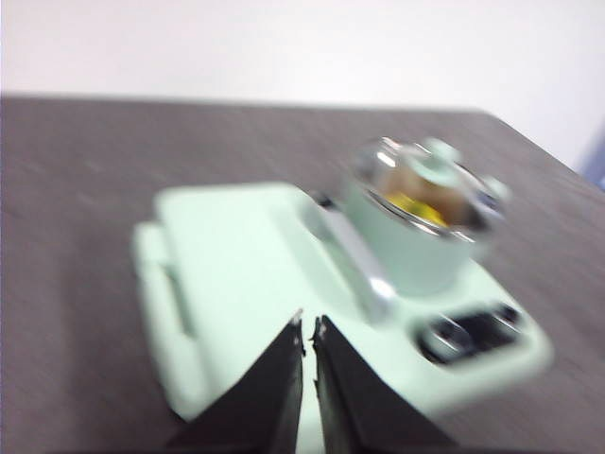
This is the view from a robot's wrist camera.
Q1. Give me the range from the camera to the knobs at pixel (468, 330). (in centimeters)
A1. 41.7

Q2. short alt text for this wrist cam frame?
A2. Blurry mint-green countertop cooking appliance on a dark surface

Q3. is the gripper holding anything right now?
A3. No, nothing is held between the gripper tips.

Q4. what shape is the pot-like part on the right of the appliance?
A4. Round, roughly cylindrical

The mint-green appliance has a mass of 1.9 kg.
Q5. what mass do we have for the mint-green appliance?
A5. 1.9 kg

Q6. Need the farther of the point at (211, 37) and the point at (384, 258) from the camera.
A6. point at (211, 37)

